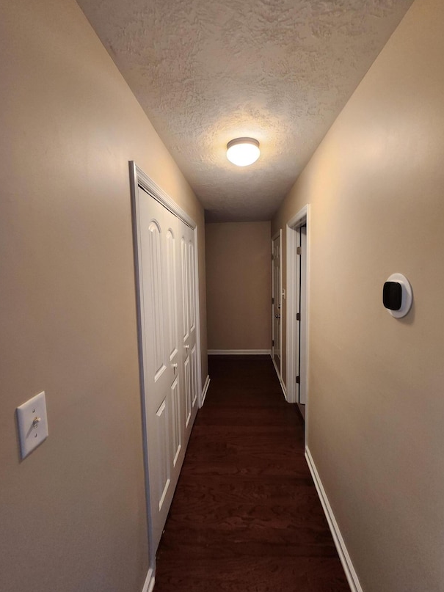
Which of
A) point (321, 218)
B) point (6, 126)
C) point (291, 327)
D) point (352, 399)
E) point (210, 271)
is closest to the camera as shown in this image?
point (6, 126)

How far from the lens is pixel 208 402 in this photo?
286 cm

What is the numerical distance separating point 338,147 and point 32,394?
162 cm

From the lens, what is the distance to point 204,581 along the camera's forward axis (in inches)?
48.8

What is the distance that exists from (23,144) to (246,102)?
3.34 feet

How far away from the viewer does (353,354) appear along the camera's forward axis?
46.5 inches

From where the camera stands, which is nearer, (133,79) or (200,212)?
(133,79)

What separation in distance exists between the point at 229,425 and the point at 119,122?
248 centimetres

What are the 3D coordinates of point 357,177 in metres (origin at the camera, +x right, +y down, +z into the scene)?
(0.61, -0.53, 1.09)

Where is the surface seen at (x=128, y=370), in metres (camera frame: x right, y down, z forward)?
(-0.39, 0.31, 1.04)

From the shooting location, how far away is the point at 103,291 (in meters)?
0.85

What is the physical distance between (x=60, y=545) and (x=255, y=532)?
4.07 ft

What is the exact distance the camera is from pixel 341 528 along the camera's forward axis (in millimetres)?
1312

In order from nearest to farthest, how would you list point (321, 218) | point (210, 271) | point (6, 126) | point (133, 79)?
point (6, 126), point (133, 79), point (321, 218), point (210, 271)

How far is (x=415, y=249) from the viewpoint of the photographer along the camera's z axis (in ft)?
2.45

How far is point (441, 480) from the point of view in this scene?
2.20ft

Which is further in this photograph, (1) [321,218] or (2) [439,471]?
(1) [321,218]

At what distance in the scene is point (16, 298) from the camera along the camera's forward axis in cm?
52

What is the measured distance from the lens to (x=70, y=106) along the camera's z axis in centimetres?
68

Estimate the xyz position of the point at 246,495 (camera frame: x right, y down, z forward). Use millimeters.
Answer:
(165, 1333, 1668)

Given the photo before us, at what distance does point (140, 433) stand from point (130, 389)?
0.25 m

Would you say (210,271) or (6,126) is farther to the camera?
(210,271)

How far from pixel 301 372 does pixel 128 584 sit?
2125mm
